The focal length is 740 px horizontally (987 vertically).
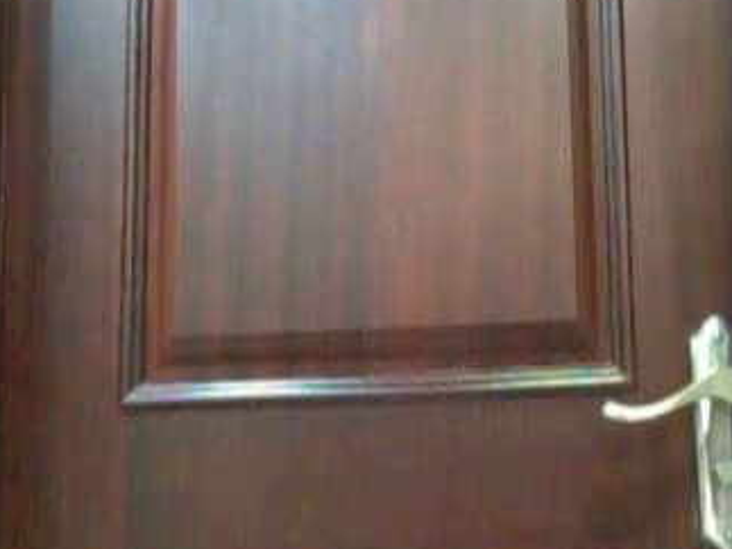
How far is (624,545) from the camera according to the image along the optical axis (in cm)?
58.7

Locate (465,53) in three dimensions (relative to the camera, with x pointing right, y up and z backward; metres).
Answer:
(0.092, 0.148, -0.677)

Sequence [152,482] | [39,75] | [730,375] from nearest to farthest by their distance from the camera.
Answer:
[730,375] < [152,482] < [39,75]

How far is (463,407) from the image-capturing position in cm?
62.6

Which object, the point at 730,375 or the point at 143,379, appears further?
the point at 143,379

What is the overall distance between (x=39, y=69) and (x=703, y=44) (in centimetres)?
60.7

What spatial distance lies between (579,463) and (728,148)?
24.2 centimetres

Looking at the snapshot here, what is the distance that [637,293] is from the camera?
0.62 metres

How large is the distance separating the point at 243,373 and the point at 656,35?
0.43 meters

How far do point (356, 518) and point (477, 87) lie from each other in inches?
12.01

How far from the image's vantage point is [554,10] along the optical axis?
0.67 meters

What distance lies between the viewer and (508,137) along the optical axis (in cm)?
65.9

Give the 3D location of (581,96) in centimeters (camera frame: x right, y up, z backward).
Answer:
(19.2, 11.7, -65.4)

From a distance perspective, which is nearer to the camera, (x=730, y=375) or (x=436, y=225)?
(x=730, y=375)

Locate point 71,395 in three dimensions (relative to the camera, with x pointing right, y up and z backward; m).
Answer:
(-0.262, -0.083, -0.677)

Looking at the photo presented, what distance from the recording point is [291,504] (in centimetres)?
63.5

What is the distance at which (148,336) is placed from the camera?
0.68 metres

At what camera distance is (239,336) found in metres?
0.67

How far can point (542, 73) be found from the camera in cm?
66.3

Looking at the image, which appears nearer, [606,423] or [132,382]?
[606,423]

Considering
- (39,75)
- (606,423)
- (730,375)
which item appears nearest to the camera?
(730,375)

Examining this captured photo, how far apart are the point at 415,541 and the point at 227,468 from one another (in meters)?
0.17

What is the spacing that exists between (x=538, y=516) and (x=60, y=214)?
0.48 meters
